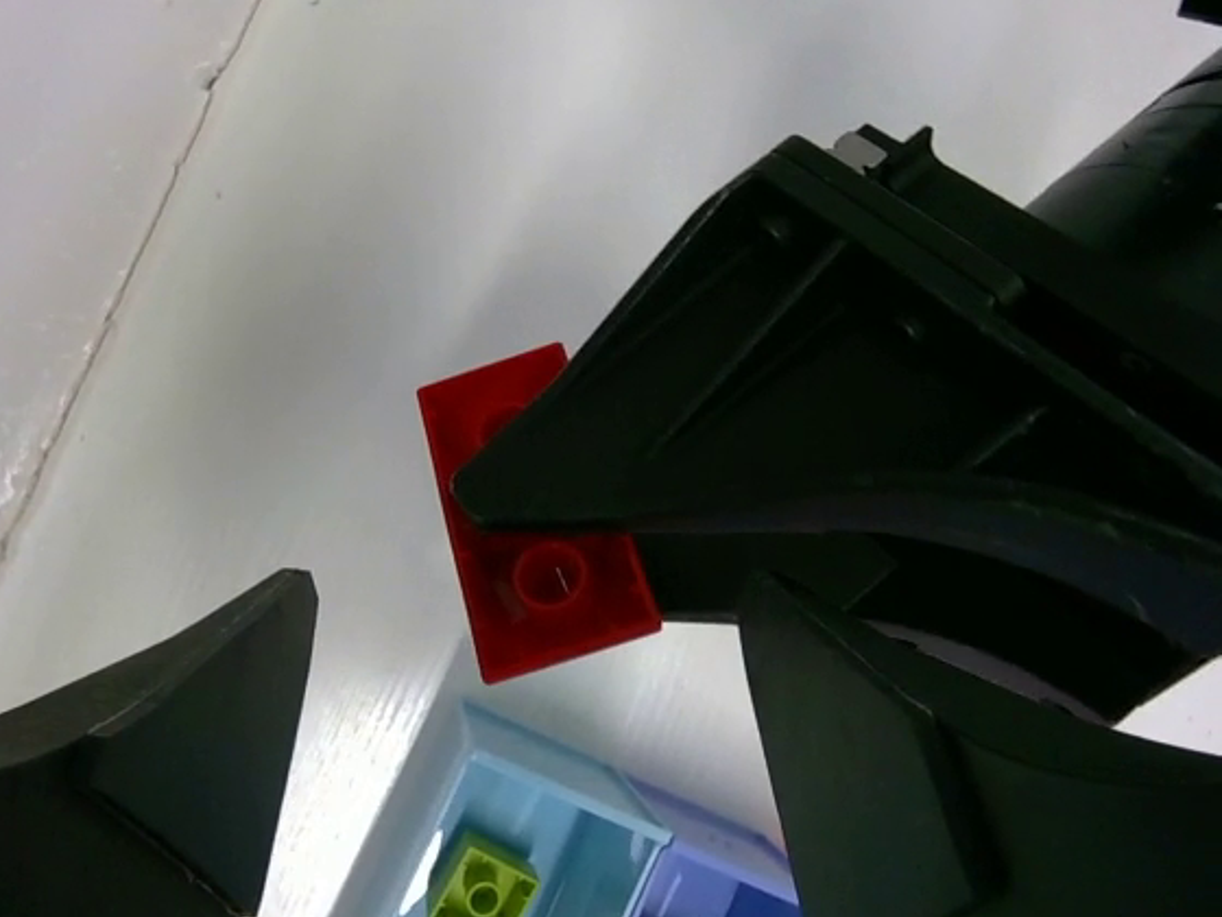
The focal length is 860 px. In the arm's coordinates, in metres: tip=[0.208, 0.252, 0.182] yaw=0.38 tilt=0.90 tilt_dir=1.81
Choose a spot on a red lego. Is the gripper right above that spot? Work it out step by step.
Red lego: pixel (550, 599)
Going straight down, the gripper lands at: (522, 597)
Gap right in the picture ≈ 0.005 m
Gap up in the picture ≈ 0.000 m
Picture right, in the arm's axes = (cos(yaw), sin(yaw)) = (cos(0.38), sin(0.38)) = (0.929, 0.371)
Picture up, in the arm's axes = (-sin(yaw), cos(yaw)) = (-0.371, 0.929)
Move = gap right × picture right + gap up × picture up = 0.005 × (0.929, 0.371) + 0.000 × (-0.371, 0.929) = (0.005, 0.002) m
New position = tip + move = (0.208, 0.252) + (0.005, 0.002) = (0.213, 0.254) m
Distance to move = √(0.005² + 0.002²) = 0.005 m
Lined up (within 0.02 m)? 0.005 < 0.02, so yes
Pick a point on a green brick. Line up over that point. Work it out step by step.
Green brick: pixel (483, 894)
Going straight down, the gripper lands at: (522, 597)
Gap right in the picture ≈ 0.014 m, ignoring height (the point only appears left of the landing spot because of the viewpoint)
Gap up in the picture ≈ -0.134 m
Picture right, in the arm's axes = (cos(yaw), sin(yaw)) = (cos(0.38), sin(0.38)) = (0.929, 0.371)
Picture up, in the arm's axes = (-sin(yaw), cos(yaw)) = (-0.371, 0.929)
Move = gap right × picture right + gap up × picture up = 0.014 × (0.929, 0.371) + (-0.134) × (-0.371, 0.929) = (0.063, -0.119) m
New position = tip + move = (0.208, 0.252) + (0.063, -0.119) = (0.271, 0.133) m
Distance to move = √(0.063² + (-0.119)²) = 0.135 m
Lined up to begin with (within 0.02 m)? 0.135 ≥ 0.02, so no
